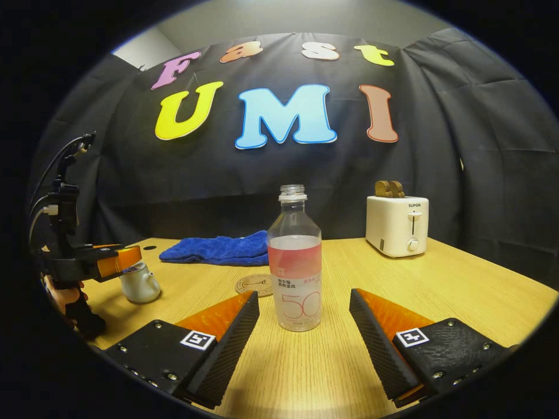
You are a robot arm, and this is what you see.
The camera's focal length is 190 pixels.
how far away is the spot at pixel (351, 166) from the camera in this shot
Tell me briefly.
Somewhere near 558 mm.

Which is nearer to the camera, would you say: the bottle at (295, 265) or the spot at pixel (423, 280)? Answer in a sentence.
Pretty sure it's the bottle at (295, 265).

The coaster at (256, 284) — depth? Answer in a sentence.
The coaster at (256, 284) sits about 307 mm away.

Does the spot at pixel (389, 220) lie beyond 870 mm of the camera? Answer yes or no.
no

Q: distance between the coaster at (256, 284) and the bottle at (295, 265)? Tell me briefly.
Roughly 187 mm.

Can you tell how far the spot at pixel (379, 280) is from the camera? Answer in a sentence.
I'd say 274 mm.

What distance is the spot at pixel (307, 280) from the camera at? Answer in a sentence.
The depth is 161 mm.

